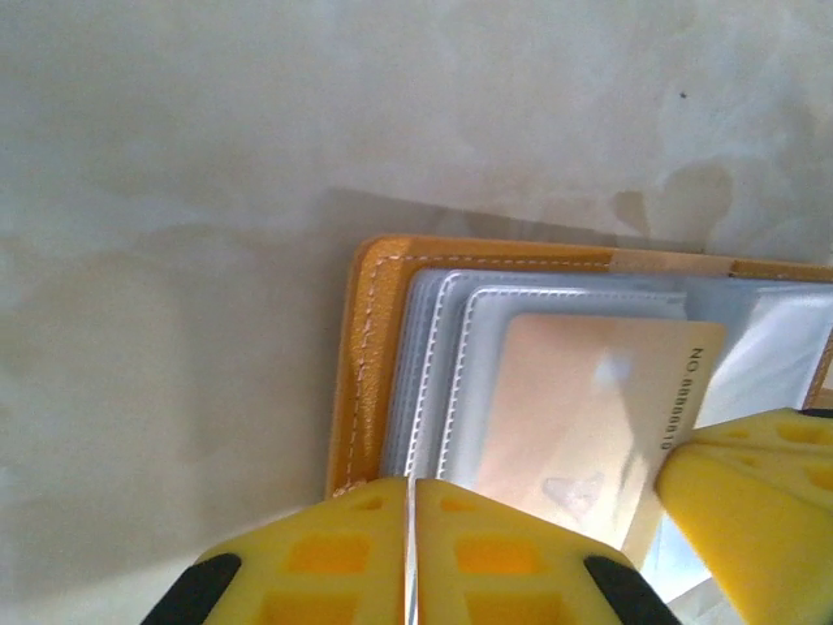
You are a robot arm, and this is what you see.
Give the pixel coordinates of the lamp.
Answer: There isn't a lamp in this view.
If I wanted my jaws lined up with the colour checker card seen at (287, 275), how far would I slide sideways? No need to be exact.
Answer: This photo doesn't show any colour checker card.
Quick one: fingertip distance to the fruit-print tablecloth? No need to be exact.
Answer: I can't tell, because I don't see any fruit-print tablecloth.
Point to the peach-gold card.
Answer: (586, 404)
